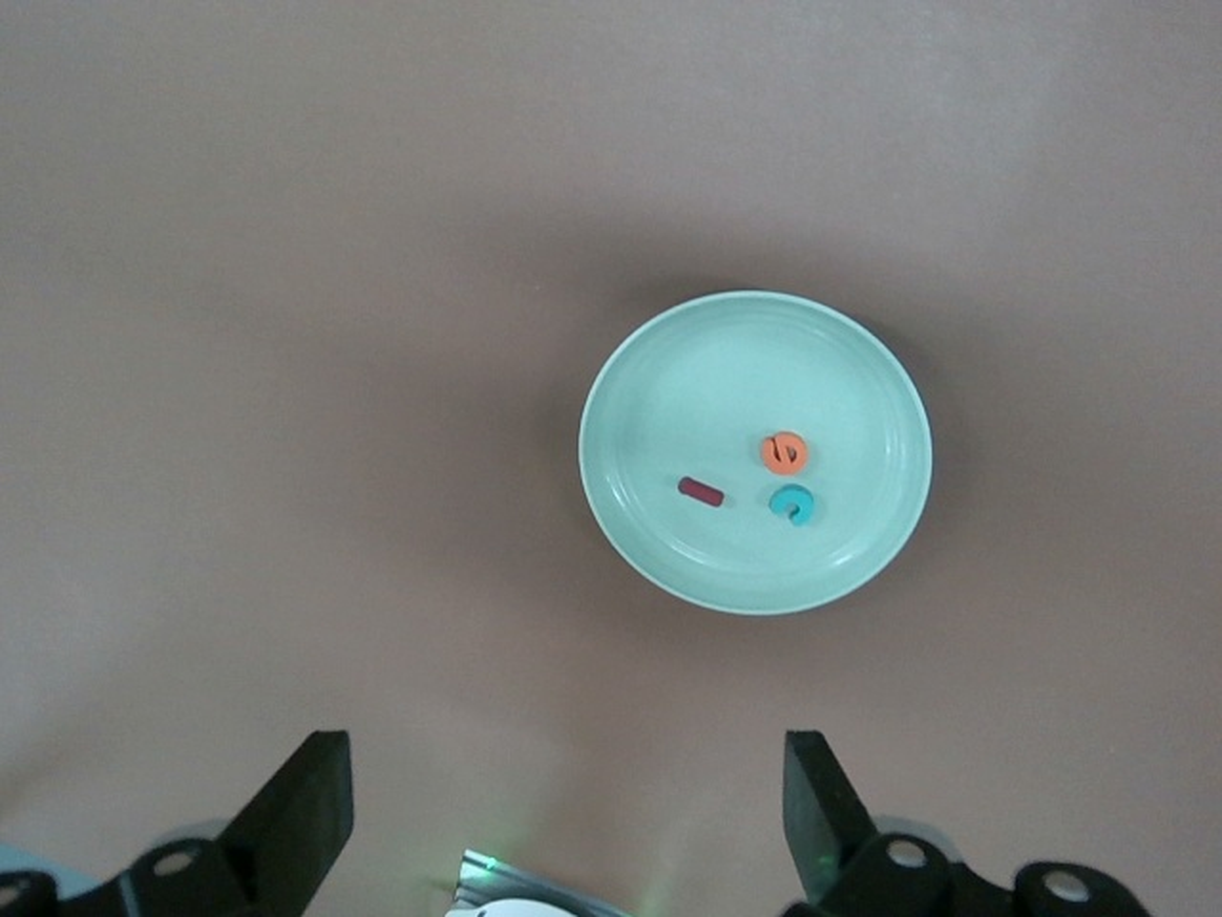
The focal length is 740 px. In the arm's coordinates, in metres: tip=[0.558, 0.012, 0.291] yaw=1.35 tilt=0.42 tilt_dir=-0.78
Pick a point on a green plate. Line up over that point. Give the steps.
Green plate: at (728, 371)
Where the gripper would land: (714, 360)
Error right in the picture ≈ 0.009 m
Error up in the picture ≈ -0.006 m
Picture right, in the arm's axes = (cos(yaw), sin(yaw)) = (cos(1.35), sin(1.35)) = (0.219, 0.976)
Picture up, in the arm's axes = (-sin(yaw), cos(yaw)) = (-0.976, 0.219)
Move = error right × picture right + error up × picture up = 0.009 × (0.219, 0.976) + (-0.006) × (-0.976, 0.219) = (0.008, 0.007) m
New position = tip + move = (0.558, 0.012) + (0.008, 0.007) = (0.566, 0.019) m
Distance to move = √(0.008² + 0.007²) = 0.011 m
Lined up before moving (within 0.02 m)? 0.011 < 0.02, so yes
